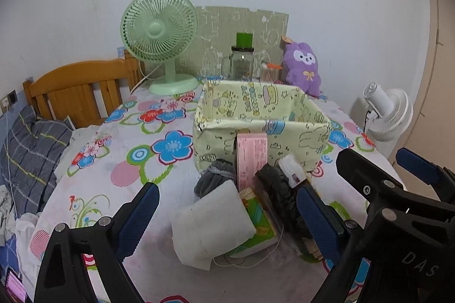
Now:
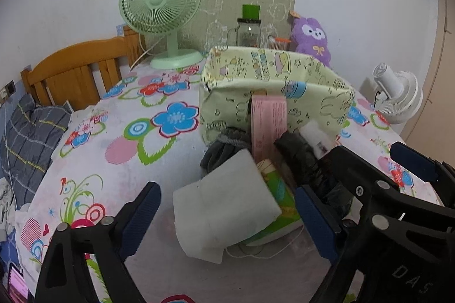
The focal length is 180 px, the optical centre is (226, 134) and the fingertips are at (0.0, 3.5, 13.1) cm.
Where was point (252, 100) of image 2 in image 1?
[237, 137]
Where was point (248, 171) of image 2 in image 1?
[232, 198]
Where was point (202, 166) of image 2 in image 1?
[195, 192]
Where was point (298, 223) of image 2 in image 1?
[274, 239]
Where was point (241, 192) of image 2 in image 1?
[225, 215]
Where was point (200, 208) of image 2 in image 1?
[192, 226]
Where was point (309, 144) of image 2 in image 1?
[285, 174]
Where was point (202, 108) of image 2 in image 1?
[195, 143]
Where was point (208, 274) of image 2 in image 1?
[199, 279]
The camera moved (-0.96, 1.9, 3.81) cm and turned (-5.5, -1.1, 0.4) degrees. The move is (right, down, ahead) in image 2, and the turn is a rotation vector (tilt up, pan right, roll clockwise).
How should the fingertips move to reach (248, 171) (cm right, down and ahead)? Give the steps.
Same point in image 1: (232, 198)
Lens distortion: too large to triangulate
Depth by eye ~ 14.5 cm
Right of the camera = (x - centre x) * depth / focal length = (248 - 226) * 14.5 / 180 = 1.8 cm
Down from the camera = (y - centre y) * depth / focal length = (171 - 134) * 14.5 / 180 = 3.0 cm
Offset = (right, down, depth) - fingertips = (1.8, 3.0, 14.5) - (0.0, 3.5, 13.1) = (1.8, -0.5, 1.4) cm
Between the fingers? maybe
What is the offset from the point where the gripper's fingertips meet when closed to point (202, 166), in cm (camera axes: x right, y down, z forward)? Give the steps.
Same point in image 1: (195, 192)
Lens distortion: small
Corrected for the turn = (195, 192) rotated by (5.5, 1.1, -0.4) degrees = (200, 173)
Disparity in y = 173 - 166 = 7 px, too small to triangulate
Depth by eye ~ 19.9 cm
Right of the camera ~ -2.8 cm
Down from the camera ~ 3.6 cm
Offset = (right, down, depth) - fingertips = (-2.8, 3.6, 19.9) - (0.0, 3.5, 13.1) = (-2.8, 0.1, 6.8) cm
Between the fingers? no
